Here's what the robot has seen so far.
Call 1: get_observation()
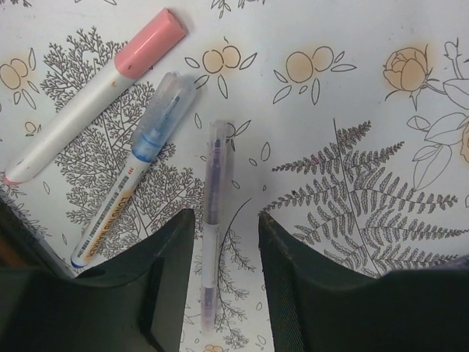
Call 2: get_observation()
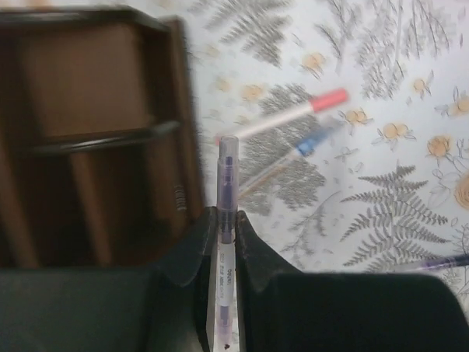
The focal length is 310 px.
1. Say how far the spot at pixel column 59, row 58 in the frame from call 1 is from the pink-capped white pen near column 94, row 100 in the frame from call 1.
~0.025m
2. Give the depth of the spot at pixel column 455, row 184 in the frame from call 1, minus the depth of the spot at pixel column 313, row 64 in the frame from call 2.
-0.115m
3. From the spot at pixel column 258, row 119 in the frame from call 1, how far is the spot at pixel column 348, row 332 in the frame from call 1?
~0.109m
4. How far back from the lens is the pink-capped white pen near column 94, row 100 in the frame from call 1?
~0.132m
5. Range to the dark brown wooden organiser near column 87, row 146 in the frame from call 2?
~0.196m
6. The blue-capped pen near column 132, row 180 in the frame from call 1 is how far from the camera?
~0.149m
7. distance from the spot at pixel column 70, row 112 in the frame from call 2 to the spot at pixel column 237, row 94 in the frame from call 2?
~0.140m
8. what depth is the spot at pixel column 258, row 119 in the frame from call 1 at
~0.141m
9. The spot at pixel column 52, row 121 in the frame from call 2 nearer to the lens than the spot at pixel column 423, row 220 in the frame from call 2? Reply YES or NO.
YES
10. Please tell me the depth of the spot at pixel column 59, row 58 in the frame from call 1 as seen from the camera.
~0.134m
